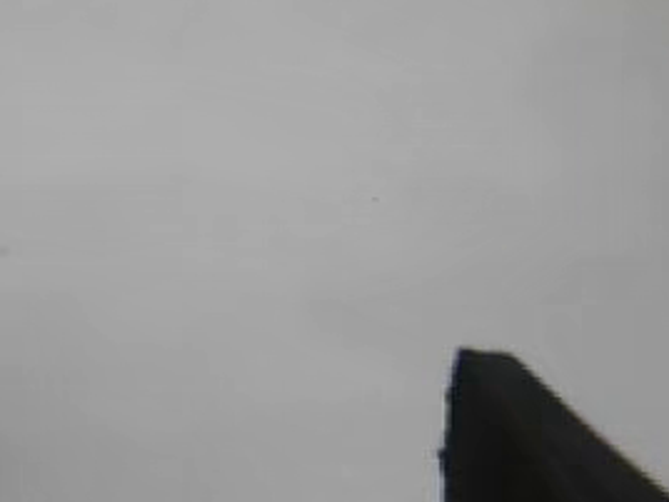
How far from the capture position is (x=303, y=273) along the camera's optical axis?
39.5 cm

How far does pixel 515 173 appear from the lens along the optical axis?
1.377 ft

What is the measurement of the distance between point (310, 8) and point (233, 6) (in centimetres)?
2.7

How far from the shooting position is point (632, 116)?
43.5 centimetres

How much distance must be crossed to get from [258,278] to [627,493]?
29.7 cm

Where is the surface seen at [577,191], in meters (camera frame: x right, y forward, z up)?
(0.076, 0.418, 0.019)

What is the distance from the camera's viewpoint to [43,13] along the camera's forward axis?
44.0cm

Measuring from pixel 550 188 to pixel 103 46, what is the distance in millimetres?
156

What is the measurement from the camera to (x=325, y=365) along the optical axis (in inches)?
14.95

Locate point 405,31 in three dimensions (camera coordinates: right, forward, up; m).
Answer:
(0.025, 0.447, 0.076)

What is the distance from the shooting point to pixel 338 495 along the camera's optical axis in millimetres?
360

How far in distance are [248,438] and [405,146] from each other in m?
0.113

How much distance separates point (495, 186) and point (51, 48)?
0.511ft

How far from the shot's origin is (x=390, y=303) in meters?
0.392

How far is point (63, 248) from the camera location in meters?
0.393

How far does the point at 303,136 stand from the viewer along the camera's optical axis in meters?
0.421

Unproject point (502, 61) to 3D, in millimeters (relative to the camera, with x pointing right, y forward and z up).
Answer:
(57, 443, 65)
